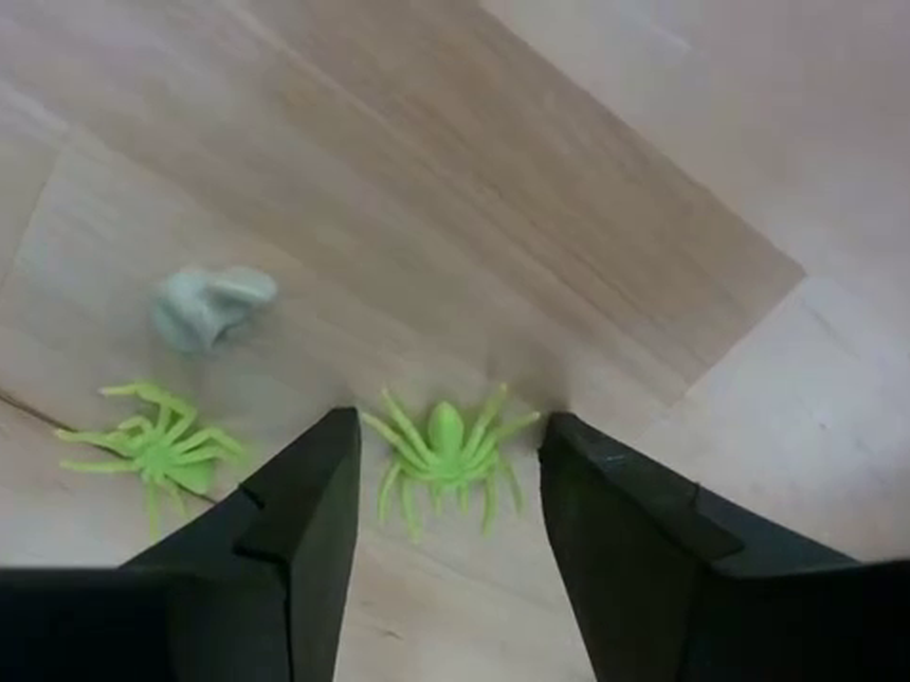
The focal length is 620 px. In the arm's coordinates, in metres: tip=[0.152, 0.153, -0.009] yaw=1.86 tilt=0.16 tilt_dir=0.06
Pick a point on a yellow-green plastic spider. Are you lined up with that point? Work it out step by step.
Yellow-green plastic spider: at (446, 449)
Where the gripper would land: (463, 444)
Offset right in the picture: about -0.003 m
Offset up in the picture: about 0.000 m
Picture right, in the arm's axes = (cos(yaw), sin(yaw)) = (cos(1.86), sin(1.86)) = (-0.285, 0.958)
Picture up, in the arm's axes = (-sin(yaw), cos(yaw)) = (-0.958, -0.285)
Move = offset right * picture right + offset up * picture up = -0.003 * (-0.285, 0.958) + 0.000 * (-0.958, -0.285) = (0.001, -0.003) m
Goal = tip + move = (0.152, 0.153) + (0.001, -0.003) = (0.153, 0.150) m
Distance to move = sqrt(0.001^2 + (-0.003)^2) = 0.003 m
Lined up (within 0.02 m)? 0.003 < 0.02, so yes
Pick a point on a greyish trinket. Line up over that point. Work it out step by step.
Greyish trinket: at (215, 307)
Where the gripper would land: (463, 444)
Offset right in the picture: about -0.040 m
Offset up in the picture: about 0.026 m
Picture right, in the arm's axes = (cos(yaw), sin(yaw)) = (cos(1.86), sin(1.86)) = (-0.285, 0.958)
Picture up, in the arm's axes = (-sin(yaw), cos(yaw)) = (-0.958, -0.285)
Move = offset right * picture right + offset up * picture up = -0.040 * (-0.285, 0.958) + 0.026 * (-0.958, -0.285) = (-0.014, -0.046) m
Goal = tip + move = (0.152, 0.153) + (-0.014, -0.046) = (0.138, 0.107) m
Distance to move = sqrt((-0.014)^2 + (-0.046)^2) = 0.048 m
Already lined up (within 0.02 m)? 0.048 >= 0.02, so no
